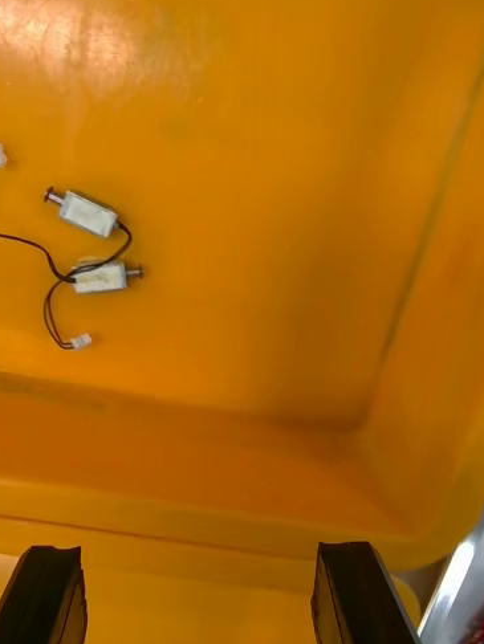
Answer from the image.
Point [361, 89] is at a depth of 20.5 cm.
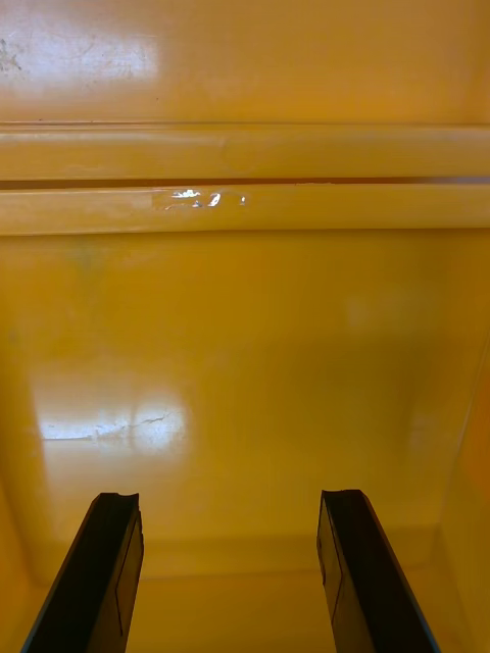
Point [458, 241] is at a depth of 20.8 cm.
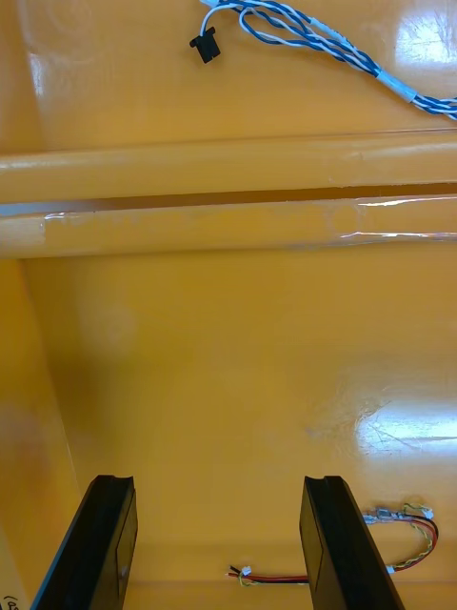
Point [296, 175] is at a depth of 12.2 cm.
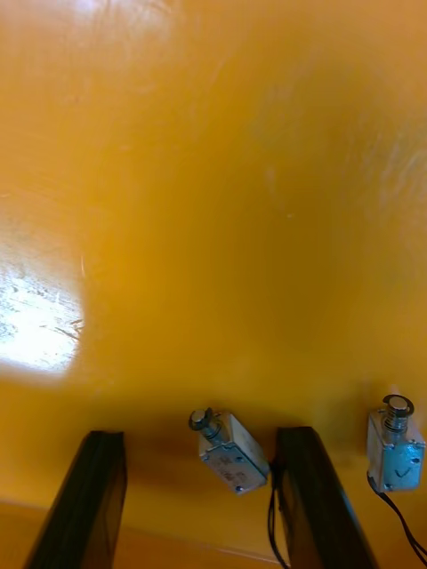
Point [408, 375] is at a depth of 8.9 cm.
